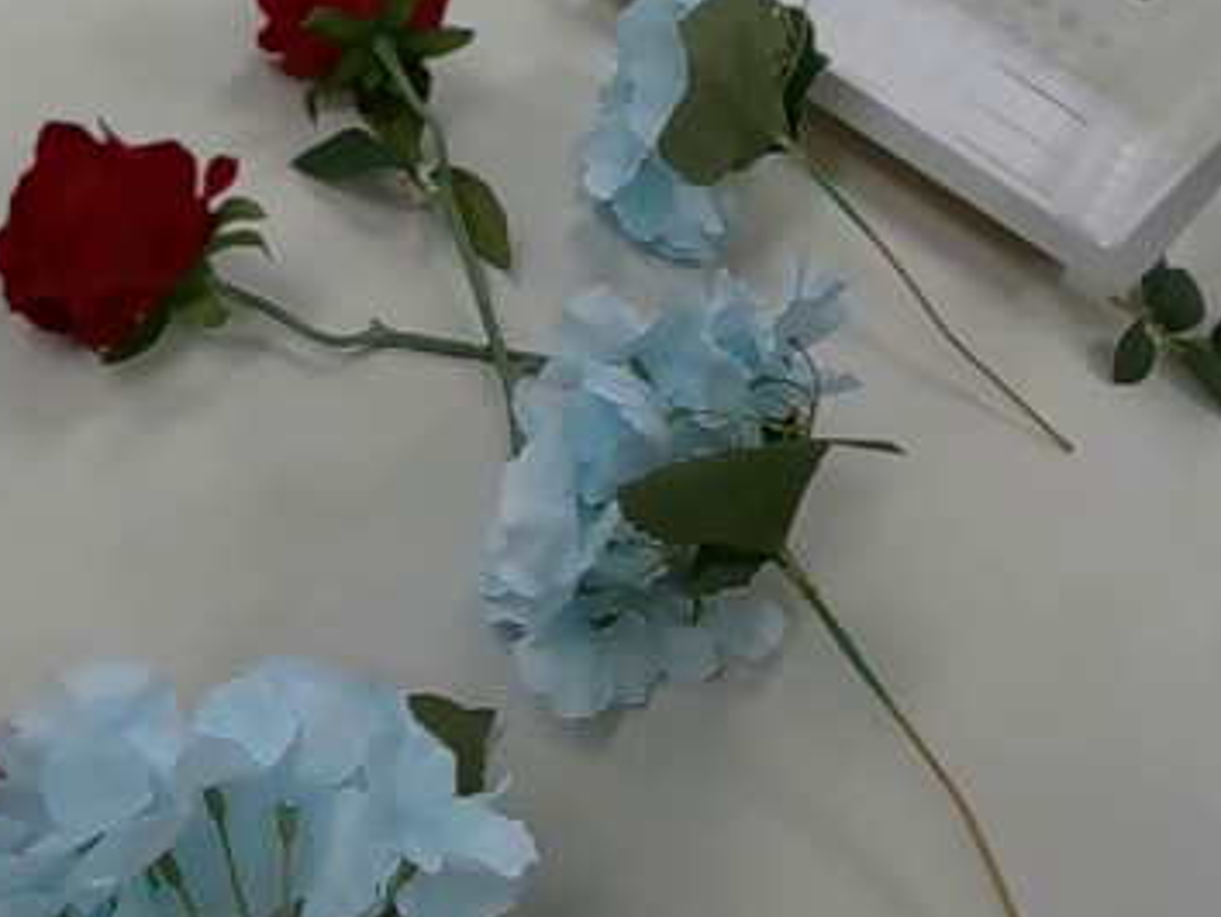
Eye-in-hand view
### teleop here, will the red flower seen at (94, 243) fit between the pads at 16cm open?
Yes

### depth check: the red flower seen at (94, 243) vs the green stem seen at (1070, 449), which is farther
The green stem

